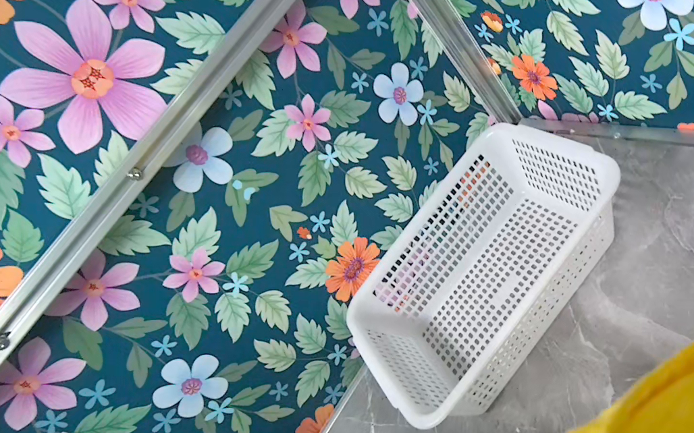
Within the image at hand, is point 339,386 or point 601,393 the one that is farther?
point 339,386

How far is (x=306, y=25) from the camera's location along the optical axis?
27.18 inches

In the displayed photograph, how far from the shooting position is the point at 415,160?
0.794 meters

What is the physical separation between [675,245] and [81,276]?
0.699m

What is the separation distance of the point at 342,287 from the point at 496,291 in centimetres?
27.8

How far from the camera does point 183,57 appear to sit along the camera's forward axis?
647 millimetres

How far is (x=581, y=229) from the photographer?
1.398 ft

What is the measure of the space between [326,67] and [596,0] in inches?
14.83

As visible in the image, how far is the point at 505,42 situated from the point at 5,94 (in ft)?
1.946

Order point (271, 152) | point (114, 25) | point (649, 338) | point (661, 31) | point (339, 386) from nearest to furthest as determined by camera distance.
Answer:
point (649, 338)
point (661, 31)
point (114, 25)
point (271, 152)
point (339, 386)

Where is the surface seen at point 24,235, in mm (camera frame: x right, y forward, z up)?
(-331, 624, -26)

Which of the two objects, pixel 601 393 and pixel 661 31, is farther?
pixel 661 31

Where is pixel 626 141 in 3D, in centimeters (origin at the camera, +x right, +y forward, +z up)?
(38.9, 57.2, 10.4)

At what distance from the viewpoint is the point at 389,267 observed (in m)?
0.662

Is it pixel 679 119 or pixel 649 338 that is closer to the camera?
pixel 649 338

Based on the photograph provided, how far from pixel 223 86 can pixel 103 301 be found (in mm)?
288

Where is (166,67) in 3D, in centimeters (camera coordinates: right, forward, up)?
(-19.6, 64.3, 15.9)

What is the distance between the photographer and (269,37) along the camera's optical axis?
677 millimetres

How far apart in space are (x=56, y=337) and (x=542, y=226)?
2.019 feet

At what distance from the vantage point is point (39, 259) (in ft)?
2.070

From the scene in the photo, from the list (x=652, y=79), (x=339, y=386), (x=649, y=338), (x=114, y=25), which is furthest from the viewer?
(x=339, y=386)

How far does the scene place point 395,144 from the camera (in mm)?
775

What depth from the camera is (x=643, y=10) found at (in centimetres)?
46.0
